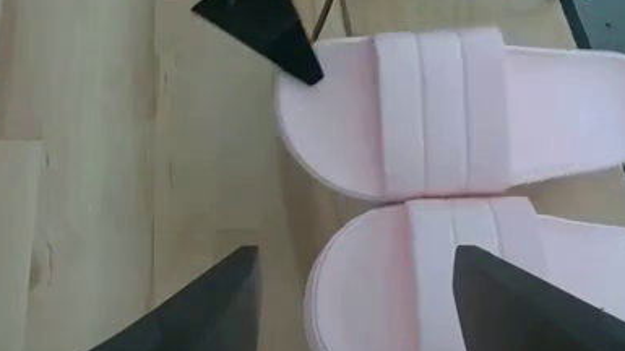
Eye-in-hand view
[request] How much farther away does the spot at (421, 291) sit than the spot at (193, 285)? Report lengths in millimetres. Digits only.
[reply] 177
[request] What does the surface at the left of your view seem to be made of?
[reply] Light-coloured wood
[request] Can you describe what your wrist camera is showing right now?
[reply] A pair of pale pink slip-on sandals lies side by side on a light wooden floor, with the toes pointing left. Dark gripper fingers reach in from the bottom edge, and a black tapered object pokes in from the top over one sandal. A bit of a grey surface with a dark edge shows in the top right corner.
[request] how far behind the slides at (359, 348), depth-wise, is the spot at (158, 161)? Report lengths in millimetres. Digits only.
[reply] 203
[request] Report the point-to-point distance between the spot at (278, 78) and the spot at (93, 317). Report lengths in millimetres. Digits only.
[reply] 243
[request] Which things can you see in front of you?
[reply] I can see two pale pink slides, a wooden floor, dark gripper fingers, a black tapered object at the top and a grey surface in the corner.
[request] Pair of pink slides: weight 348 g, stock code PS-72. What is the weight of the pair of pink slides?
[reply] 348 g
[request] The slides at (359, 348) from the spot at (64, 15), distance? Report lengths in millimetres. Digits only.
[reply] 427
